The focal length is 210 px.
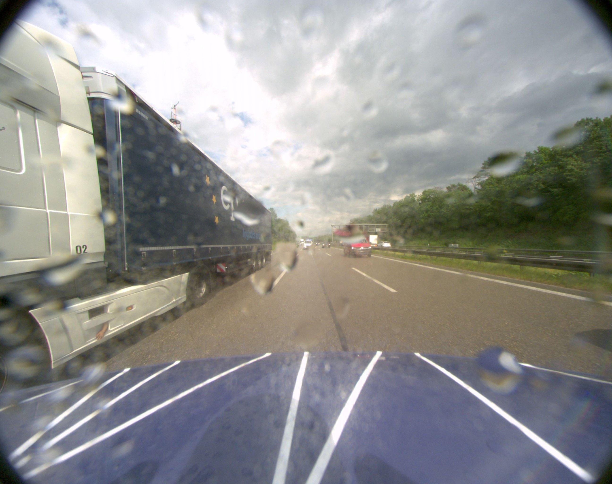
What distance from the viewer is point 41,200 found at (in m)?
2.23

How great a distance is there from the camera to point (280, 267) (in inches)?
559

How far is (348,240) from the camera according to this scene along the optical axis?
2254 cm

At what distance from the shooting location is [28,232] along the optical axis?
2.11 metres

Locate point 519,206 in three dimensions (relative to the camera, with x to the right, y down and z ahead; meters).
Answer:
(35.39, -6.28, 35.82)

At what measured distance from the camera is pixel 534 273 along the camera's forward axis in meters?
7.73

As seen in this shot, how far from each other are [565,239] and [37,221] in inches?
1701

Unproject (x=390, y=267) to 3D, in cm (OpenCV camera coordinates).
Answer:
(494, 136, 1267)

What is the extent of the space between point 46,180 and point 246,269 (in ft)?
28.1

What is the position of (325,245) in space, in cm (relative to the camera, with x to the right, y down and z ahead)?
(463, 33, 5574)

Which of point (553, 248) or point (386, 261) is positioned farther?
point (553, 248)

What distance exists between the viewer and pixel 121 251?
10.1ft

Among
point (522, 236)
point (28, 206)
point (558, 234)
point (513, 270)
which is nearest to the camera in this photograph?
point (28, 206)

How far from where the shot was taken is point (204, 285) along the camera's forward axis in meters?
5.60

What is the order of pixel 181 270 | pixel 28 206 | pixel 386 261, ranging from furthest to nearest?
pixel 386 261
pixel 181 270
pixel 28 206

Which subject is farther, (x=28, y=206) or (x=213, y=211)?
(x=213, y=211)

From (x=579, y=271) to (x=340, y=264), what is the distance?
10.4 m

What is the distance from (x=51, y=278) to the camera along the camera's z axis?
228cm

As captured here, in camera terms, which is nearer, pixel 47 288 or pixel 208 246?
pixel 47 288

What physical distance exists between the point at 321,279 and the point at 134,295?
22.2ft

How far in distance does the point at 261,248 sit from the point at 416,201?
76.4 meters

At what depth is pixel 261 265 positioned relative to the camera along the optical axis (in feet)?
41.6

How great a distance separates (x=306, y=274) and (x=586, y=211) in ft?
126
